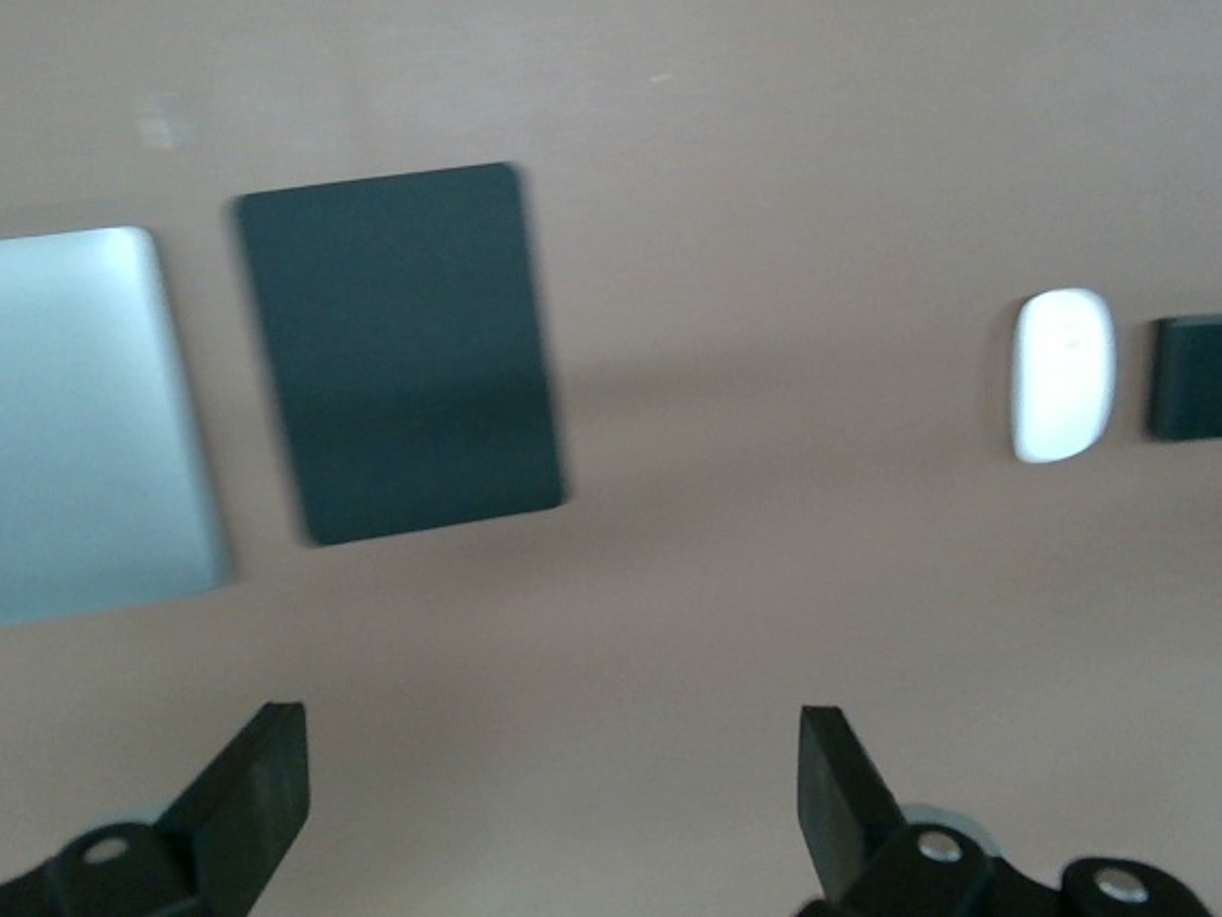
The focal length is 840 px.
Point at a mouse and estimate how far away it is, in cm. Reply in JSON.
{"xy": [1063, 375], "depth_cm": 54.3}
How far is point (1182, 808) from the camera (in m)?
0.65
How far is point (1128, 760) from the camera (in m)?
0.63
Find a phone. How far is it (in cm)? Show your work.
Pixel: (1205, 375)
Edges: (1199, 440), (1210, 316)
Size in pixels = sqrt((1210 - 1199)**2 + (440 - 316)**2) = 124 px
Physical size ~ 8.6 cm
Distance = focal length * physical size / size in pixels = 840 * 8.6 / 124 = 58.3 cm
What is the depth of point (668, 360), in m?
0.51
